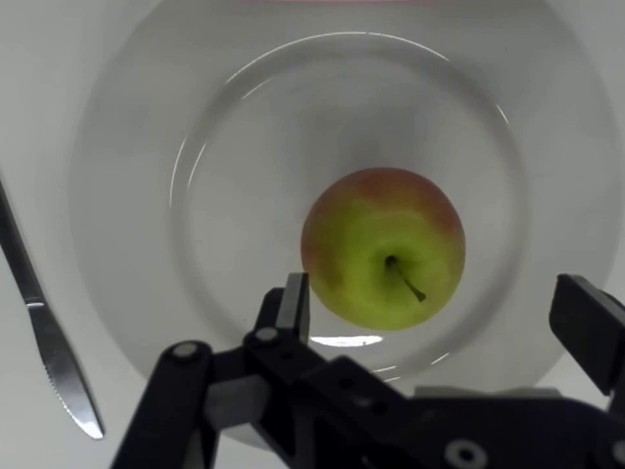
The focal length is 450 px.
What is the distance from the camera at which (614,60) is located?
20.7 cm

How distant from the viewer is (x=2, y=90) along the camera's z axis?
0.217 meters

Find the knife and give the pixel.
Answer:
(13, 254)

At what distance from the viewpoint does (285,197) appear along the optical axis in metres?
0.222

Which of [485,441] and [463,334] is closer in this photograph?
[485,441]

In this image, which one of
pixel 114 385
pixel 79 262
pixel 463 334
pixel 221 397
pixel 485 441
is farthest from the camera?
pixel 114 385

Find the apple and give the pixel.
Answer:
(382, 241)

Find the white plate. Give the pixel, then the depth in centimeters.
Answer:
(118,196), 21.1 centimeters

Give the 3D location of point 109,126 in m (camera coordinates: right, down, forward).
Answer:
(-0.088, -0.047, 0.199)

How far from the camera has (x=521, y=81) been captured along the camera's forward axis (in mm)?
197

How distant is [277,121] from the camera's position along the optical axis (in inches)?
8.32

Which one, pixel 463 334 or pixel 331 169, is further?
pixel 463 334

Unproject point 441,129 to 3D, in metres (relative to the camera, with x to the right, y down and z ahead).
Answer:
(0.062, -0.050, 0.211)

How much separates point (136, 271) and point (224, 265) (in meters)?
0.041

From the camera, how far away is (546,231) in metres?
0.216

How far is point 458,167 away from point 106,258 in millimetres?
174

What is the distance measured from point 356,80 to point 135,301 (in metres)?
0.150

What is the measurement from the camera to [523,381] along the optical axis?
231 millimetres

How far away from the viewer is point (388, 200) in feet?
0.525
